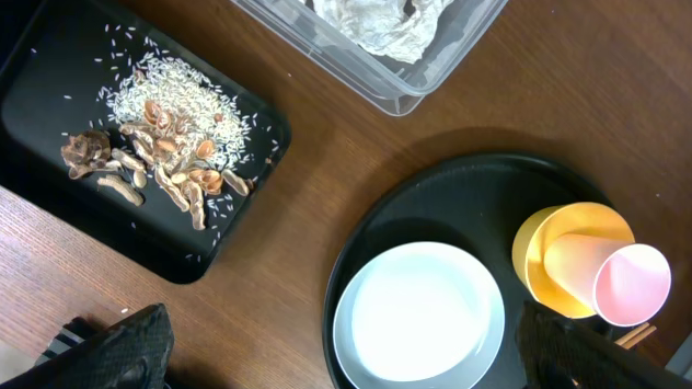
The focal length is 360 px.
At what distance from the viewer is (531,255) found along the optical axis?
36.1cm

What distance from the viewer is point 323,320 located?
0.367 m

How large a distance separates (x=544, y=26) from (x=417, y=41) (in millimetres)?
151

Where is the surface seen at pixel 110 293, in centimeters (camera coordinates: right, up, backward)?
(-23.8, -9.9, -35.6)

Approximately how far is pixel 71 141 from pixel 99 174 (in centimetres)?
3.7

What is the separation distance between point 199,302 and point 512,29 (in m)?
0.438

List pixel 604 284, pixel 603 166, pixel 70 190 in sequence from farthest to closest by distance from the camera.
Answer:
pixel 603 166 > pixel 70 190 > pixel 604 284

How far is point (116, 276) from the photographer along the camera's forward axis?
0.355 m

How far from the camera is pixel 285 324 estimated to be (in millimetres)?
379

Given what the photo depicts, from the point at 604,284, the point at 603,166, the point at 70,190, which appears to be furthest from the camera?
the point at 603,166

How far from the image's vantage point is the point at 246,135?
351 millimetres

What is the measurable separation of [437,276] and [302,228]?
0.155 metres

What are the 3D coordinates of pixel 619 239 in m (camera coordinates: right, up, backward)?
(0.280, -0.046, -0.359)

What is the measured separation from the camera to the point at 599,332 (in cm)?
41.7

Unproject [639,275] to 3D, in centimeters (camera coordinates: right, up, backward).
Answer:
(26.9, -7.4, -32.1)

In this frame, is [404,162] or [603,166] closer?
[404,162]

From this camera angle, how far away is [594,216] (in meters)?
0.355

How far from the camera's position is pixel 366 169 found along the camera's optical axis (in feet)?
1.221

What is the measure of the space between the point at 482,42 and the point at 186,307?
16.34 inches

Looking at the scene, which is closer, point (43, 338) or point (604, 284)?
point (604, 284)

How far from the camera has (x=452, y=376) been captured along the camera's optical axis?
0.399 metres

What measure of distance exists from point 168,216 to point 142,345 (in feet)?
0.985

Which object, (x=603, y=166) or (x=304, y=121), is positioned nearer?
(x=304, y=121)
